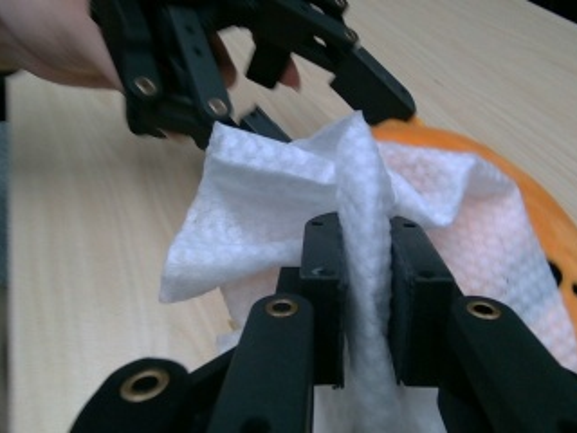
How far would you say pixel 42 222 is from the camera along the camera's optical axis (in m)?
0.240

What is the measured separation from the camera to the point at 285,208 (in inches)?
4.68

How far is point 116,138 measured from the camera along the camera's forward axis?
0.294 metres

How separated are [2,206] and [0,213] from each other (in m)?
0.030

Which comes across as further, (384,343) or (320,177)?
(320,177)

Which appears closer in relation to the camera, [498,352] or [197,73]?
[498,352]

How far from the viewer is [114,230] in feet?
0.773

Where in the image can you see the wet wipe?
(300, 217)

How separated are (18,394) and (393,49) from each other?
0.397 meters

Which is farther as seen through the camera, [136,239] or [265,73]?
[136,239]

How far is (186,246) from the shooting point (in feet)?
0.391

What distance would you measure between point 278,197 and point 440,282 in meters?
0.059

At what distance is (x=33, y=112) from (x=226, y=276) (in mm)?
281

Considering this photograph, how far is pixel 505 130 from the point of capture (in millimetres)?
302

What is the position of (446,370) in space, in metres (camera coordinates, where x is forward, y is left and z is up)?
(0.069, -0.029, -0.028)

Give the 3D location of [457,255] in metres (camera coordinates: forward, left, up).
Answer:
(0.117, -0.052, -0.012)

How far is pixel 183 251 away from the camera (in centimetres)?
11.8

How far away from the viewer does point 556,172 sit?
269 millimetres
